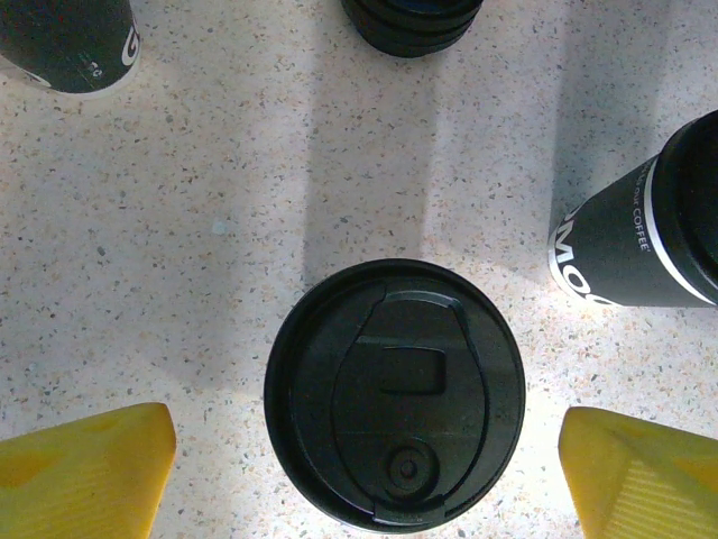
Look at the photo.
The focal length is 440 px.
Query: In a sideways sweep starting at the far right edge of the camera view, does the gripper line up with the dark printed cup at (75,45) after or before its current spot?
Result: after
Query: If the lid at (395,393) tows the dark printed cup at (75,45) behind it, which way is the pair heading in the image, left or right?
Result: right
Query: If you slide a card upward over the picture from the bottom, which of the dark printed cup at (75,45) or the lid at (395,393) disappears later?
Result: the dark printed cup
